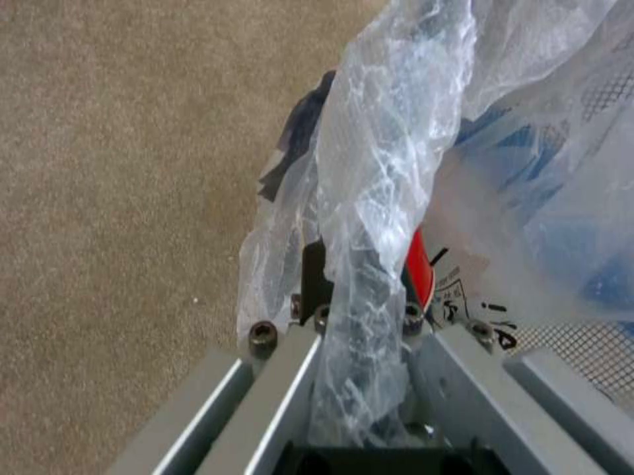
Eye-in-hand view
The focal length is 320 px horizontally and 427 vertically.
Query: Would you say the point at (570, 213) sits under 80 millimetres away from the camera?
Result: Nope
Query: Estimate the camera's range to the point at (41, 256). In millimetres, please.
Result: Roughly 349 millimetres
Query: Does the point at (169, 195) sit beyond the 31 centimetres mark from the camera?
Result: Yep
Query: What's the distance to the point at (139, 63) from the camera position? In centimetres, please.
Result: Roughly 44.7 centimetres
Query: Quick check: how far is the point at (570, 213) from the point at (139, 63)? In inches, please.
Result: Roughly 20.0 inches
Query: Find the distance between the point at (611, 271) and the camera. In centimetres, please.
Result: Roughly 20.0 centimetres
